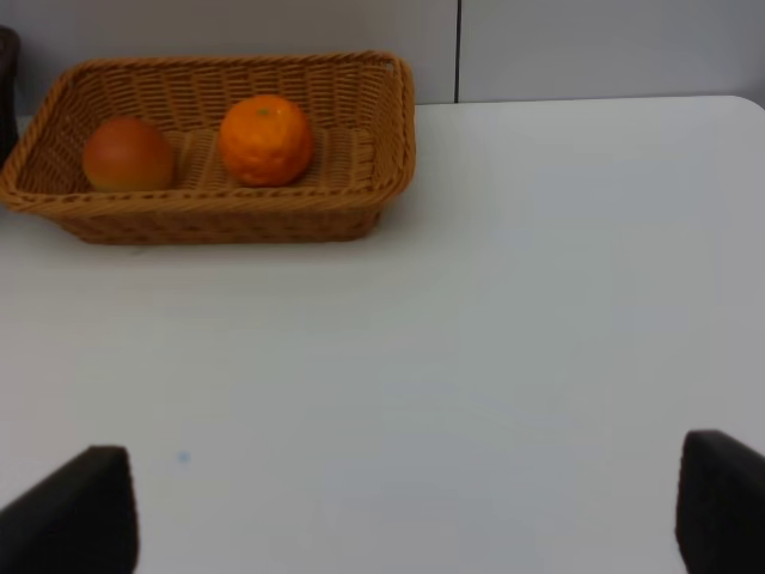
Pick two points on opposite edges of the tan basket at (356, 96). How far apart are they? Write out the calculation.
Real span ≈ 28.9 cm
Opposite edges: (11, 155), (414, 145)
Span in pixels = √((414 − 11)² + (155 − 145)²) = 403 px
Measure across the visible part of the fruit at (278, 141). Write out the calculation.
Real span ≈ 7.1 cm
Opposite edges: (219, 141), (312, 141)
Span in pixels = 312 − 219 = 93 px
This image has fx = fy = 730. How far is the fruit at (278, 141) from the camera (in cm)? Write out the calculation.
Distance from the camera = focal length × real span / span in pixels = 730 × 7.1 / 93 = 55.7 cm
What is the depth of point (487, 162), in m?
0.61
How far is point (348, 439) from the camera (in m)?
0.43
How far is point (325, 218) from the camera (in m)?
0.52
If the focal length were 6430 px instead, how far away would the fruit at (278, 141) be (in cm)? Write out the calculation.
Distance from the camera = focal length × real span / span in pixels = 6430 × 7.1 / 93 = 490.9 cm
